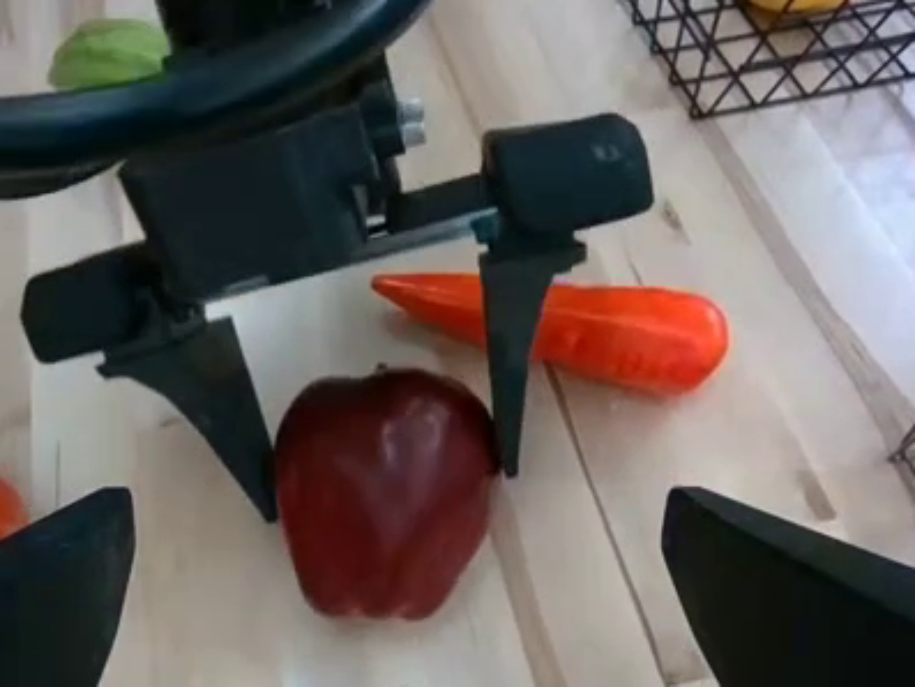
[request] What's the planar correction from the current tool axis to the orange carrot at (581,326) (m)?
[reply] right by 0.080 m, then down by 0.021 m
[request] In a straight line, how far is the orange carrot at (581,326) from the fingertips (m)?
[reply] 0.211 m
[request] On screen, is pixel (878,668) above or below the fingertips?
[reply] below
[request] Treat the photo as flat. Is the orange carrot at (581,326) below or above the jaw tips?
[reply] above
